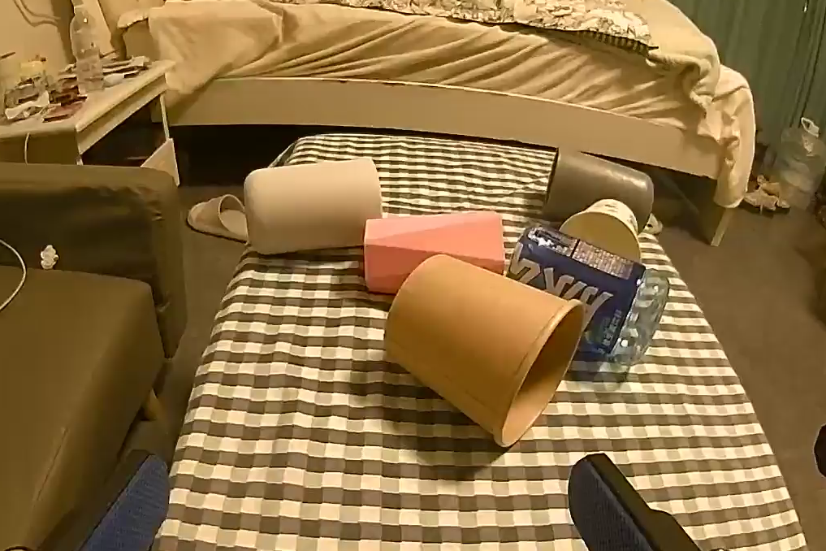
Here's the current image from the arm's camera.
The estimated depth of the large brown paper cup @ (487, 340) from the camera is 0.238 meters.
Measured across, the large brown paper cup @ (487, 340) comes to 0.071 meters.
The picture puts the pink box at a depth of 0.335 meters.
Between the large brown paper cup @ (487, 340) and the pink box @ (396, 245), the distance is 0.120 meters.
